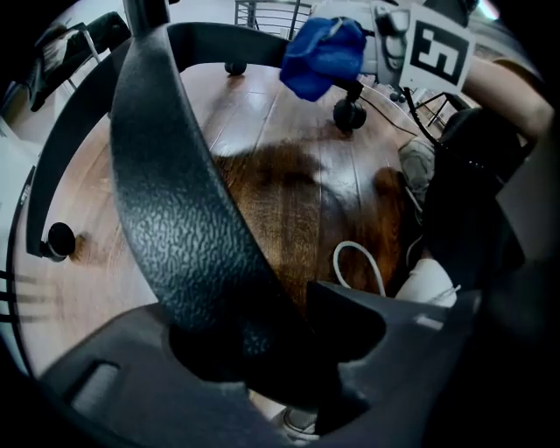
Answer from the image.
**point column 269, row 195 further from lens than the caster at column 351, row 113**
nope

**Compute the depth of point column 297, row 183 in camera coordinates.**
about 17.1 cm

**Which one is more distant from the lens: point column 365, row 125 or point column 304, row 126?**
point column 365, row 125

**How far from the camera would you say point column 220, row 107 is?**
about 20.7 cm

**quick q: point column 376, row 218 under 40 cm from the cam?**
yep

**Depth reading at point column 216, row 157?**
about 16.7 cm

